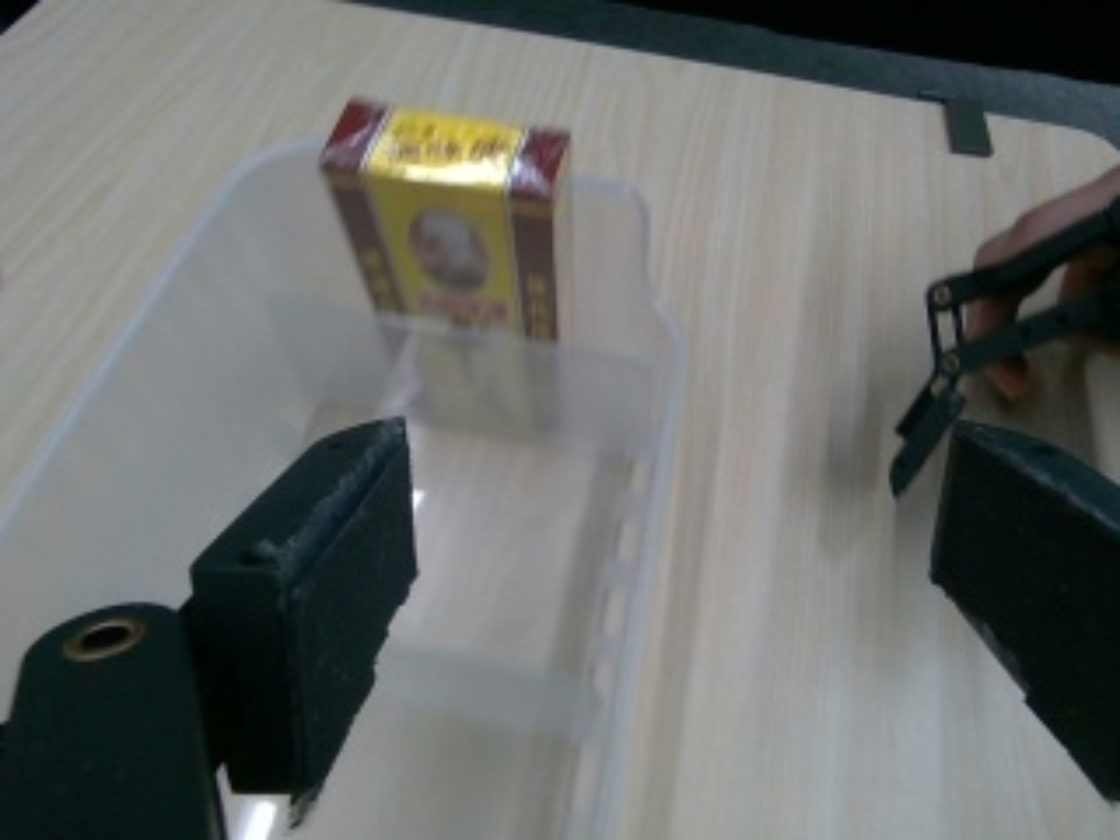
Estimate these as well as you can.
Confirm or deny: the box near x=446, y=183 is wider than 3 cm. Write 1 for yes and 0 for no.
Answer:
1
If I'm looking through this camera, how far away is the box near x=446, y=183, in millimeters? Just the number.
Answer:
186
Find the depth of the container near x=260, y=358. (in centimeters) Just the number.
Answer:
25.3
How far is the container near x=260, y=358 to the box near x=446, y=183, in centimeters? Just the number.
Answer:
10.8
